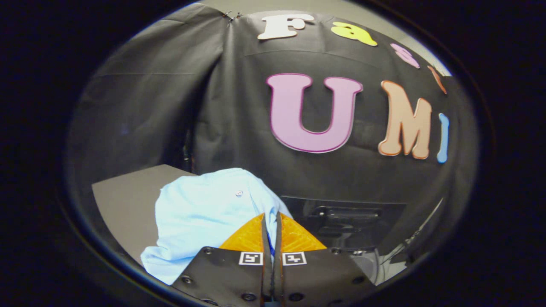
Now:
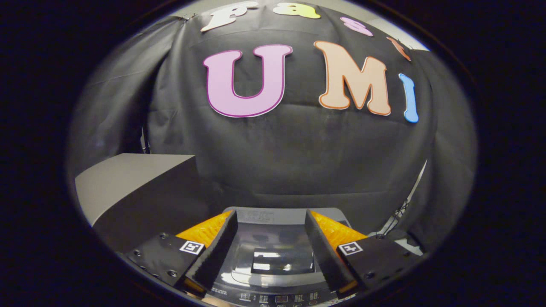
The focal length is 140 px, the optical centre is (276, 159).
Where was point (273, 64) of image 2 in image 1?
[343, 101]
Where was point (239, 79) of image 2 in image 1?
[307, 110]
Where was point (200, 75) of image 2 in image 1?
[261, 93]
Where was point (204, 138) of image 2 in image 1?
[258, 164]
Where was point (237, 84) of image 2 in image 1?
[305, 116]
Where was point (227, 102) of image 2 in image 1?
[292, 134]
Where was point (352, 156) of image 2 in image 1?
[391, 195]
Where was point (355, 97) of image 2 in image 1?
[405, 144]
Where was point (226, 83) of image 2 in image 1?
[294, 113]
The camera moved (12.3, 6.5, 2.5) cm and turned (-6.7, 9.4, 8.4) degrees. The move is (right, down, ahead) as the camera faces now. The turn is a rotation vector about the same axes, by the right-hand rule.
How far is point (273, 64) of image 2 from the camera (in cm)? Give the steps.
Match in image 1: (343, 101)
Lens distortion: too large to triangulate
Depth by eye ≈ 33.7 cm
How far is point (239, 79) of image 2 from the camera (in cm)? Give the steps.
Match in image 1: (307, 110)
Lens distortion: too large to triangulate
Depth by eye ≈ 37.5 cm
